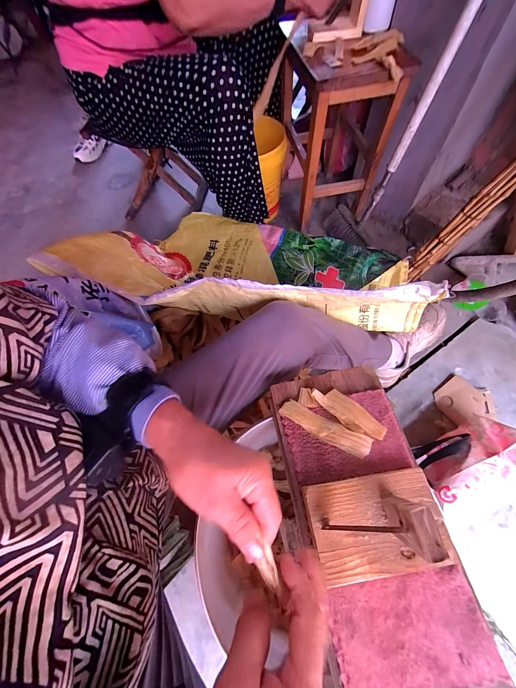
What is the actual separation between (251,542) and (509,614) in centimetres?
65.8

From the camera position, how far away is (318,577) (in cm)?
21.9

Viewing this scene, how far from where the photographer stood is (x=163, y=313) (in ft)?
2.146

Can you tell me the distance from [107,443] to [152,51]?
30.18 inches

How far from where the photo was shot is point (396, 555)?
0.270m

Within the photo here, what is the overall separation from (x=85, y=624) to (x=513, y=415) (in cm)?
85.5

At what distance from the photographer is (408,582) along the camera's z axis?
0.887 feet

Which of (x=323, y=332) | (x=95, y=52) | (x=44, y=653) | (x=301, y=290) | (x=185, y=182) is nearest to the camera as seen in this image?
(x=44, y=653)

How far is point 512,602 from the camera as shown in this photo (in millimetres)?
496

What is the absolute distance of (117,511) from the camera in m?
0.274

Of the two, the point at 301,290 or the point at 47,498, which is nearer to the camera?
the point at 47,498

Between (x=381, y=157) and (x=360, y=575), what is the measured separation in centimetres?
94.1

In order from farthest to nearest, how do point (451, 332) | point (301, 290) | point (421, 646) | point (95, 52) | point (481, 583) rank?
point (451, 332) > point (95, 52) > point (481, 583) > point (301, 290) > point (421, 646)

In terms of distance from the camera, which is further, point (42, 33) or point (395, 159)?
point (42, 33)

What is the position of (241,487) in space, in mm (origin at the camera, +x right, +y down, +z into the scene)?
(-13, 113, 207)

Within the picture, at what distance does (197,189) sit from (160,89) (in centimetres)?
53.8

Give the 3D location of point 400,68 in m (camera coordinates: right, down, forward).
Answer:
(0.303, -0.585, 0.556)

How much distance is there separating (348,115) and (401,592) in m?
1.198

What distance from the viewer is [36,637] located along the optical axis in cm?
16.9

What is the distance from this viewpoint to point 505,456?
0.481m

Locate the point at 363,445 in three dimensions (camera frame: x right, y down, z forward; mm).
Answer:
(131, 126, 327)

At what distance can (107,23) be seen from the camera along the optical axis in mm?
528

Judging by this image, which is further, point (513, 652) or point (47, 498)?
point (513, 652)
